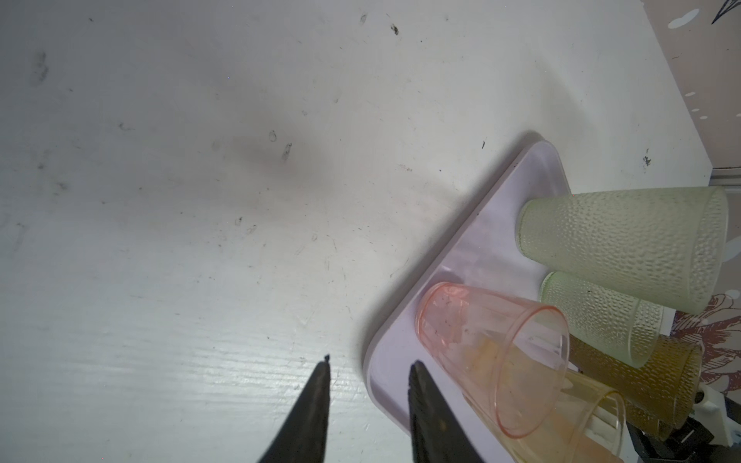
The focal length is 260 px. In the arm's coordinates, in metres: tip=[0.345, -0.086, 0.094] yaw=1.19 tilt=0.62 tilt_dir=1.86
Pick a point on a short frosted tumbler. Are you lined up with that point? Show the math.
Short frosted tumbler: pixel (642, 242)
Spot straight below the gripper: (303, 300)
Error right in the picture: about 0.205 m
Error up in the picture: about 0.032 m
Picture right, in the arm's axes = (cos(yaw), sin(yaw)) = (cos(1.19), sin(1.19)) = (0.372, 0.928)
Picture up, in the arm's axes = (-sin(yaw), cos(yaw)) = (-0.928, 0.372)
Move = error right * picture right + error up * picture up = 0.205 * (0.372, 0.928) + 0.032 * (-0.928, 0.372) = (0.047, 0.202) m
Target = tip + move = (0.345, -0.086) + (0.047, 0.202) = (0.392, 0.116) m
Distance to move = sqrt(0.047^2 + 0.202^2) = 0.207 m
Lined up (within 0.02 m)? 0.207 >= 0.02, so no
